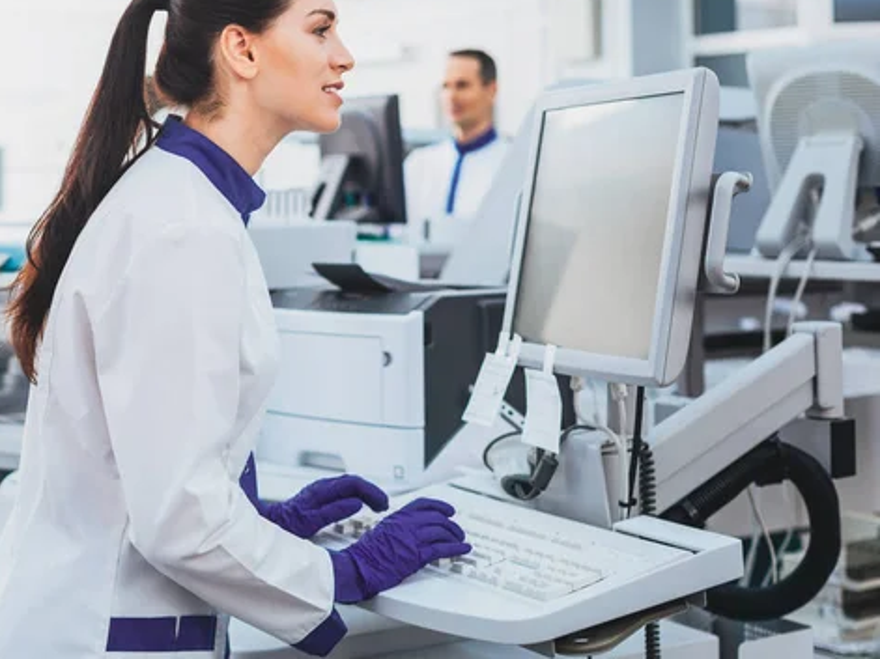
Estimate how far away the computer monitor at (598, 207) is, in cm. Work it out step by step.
Opposite edges: (652, 74), (606, 381)
Real size ≈ 32.6 cm
Apparent size = √((652 - 606)² + (381 - 74)²) = 310 px
Focal length ≈ 1220 px
Distance from the camera = focal length × real size / apparent size = 1220 × 32.6 / 310 = 128.3 cm
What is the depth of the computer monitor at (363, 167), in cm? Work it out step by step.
Opposite edges: (361, 97), (361, 223)
Real size ≈ 35.0 cm
Apparent size = 223 - 97 = 126 px
Distance from the camera = focal length × real size / apparent size = 1220 × 35.0 / 126 = 338.9 cm
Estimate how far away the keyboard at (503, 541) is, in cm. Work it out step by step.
Opposite edges: (322, 534), (683, 552)
Real size ≈ 35.2 cm
Apparent size = √((683 - 322)² + (552 - 534)²) = 361 px
Distance from the camera = focal length × real size / apparent size = 1220 × 35.2 / 361 = 119.0 cm
